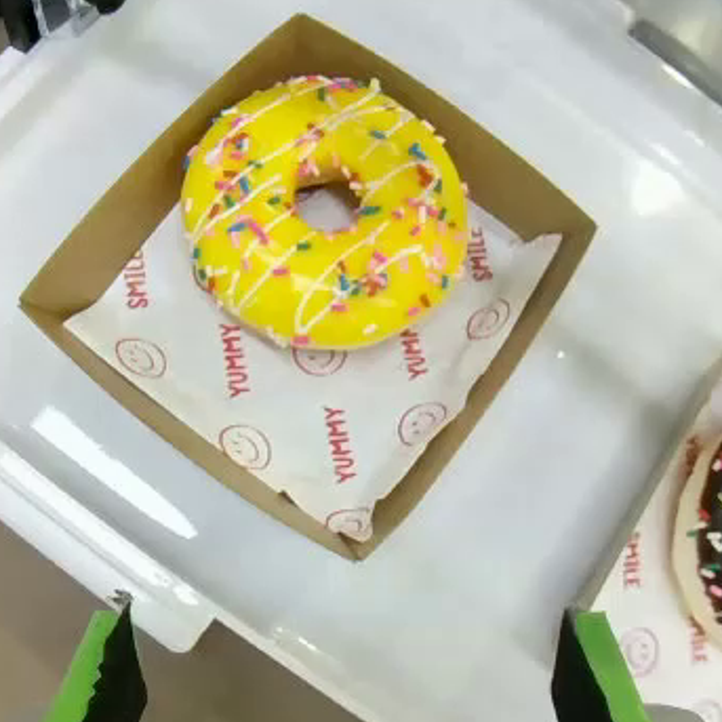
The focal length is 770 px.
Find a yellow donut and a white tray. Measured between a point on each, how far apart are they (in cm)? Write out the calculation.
Yellow donut: pixel (346, 287), depth ≈ 22.5 cm
White tray: pixel (426, 634), depth ≈ 24.0 cm
Offset across the image ≈ 11.3 cm
Depth offset = 24.0 - 22.5 = 1.5 cm
Distance = sqrt(offset across the image^2 + depth offset^2) = sqrt(11.3^2 + 1.5^2) = 11.4 cm
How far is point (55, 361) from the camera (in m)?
0.24
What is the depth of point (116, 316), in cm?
24.3
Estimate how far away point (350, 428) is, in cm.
24.9
